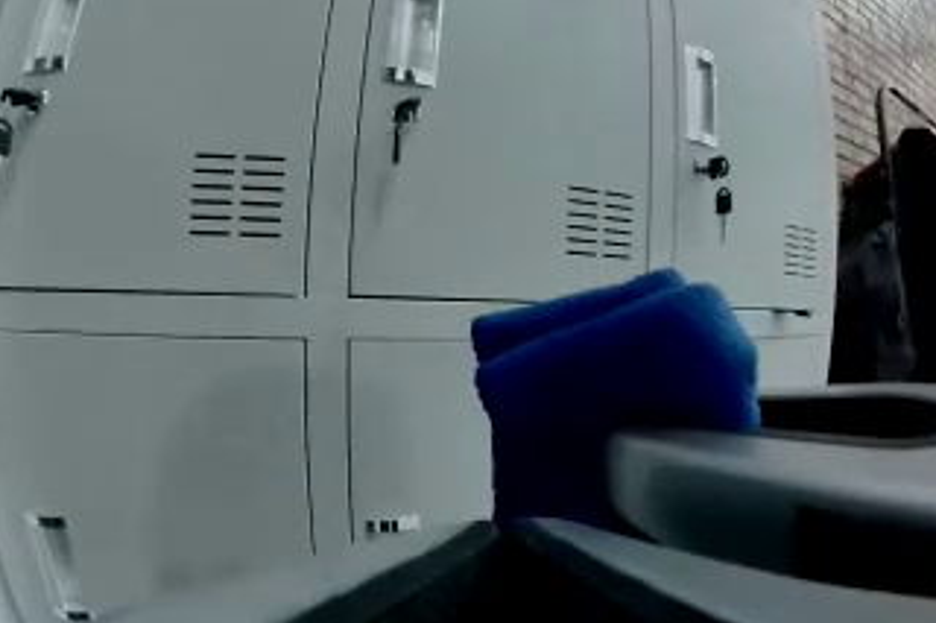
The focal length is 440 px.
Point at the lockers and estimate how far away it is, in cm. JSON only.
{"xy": [443, 68], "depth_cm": 32.3}
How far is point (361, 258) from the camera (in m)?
0.314
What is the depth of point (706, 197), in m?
0.417
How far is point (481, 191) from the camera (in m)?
0.340
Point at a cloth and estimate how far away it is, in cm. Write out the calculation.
Position in the image: (606, 393)
Edges: (492, 440), (755, 371)
Apparent size = sqrt((755 - 492)**2 + (440 - 371)**2) = 272 px
True size ~ 7.5 cm
Distance = focal length * true size / apparent size = 440 * 7.5 / 272 = 12.1 cm
